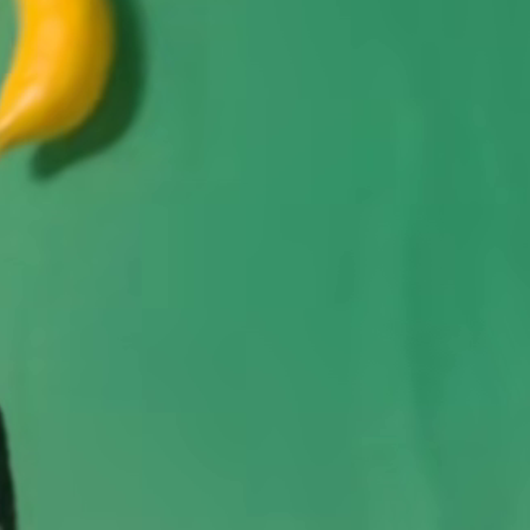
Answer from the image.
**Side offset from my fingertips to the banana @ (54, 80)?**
11.2 centimeters left.

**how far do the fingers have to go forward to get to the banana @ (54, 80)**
Looks like 28.4 centimeters.

